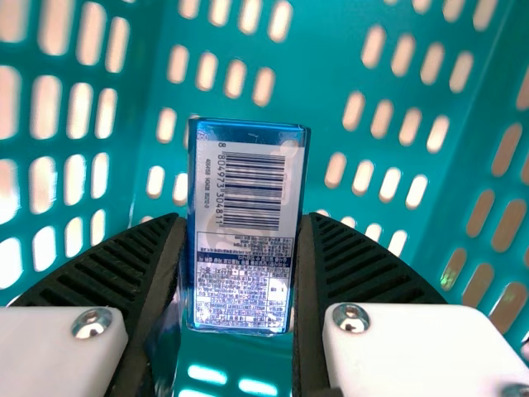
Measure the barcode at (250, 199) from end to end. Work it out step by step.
Real span ≈ 2.6 cm
Edge pixels: (249, 228), (254, 154)
Apparent span = √((254 - 249)² + (228 - 154)²) = 74 px
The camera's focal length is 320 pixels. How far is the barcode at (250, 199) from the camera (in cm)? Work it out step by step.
Depth = focal length · real span / apparent span = 320 · 2.6 / 74 = 11.2 cm
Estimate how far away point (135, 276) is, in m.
0.087
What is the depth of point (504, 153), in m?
0.159
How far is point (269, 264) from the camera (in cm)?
11.7
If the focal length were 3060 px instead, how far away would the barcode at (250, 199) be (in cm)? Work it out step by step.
Depth = focal length · real span / apparent span = 3060 · 2.6 / 74 = 107.5 cm
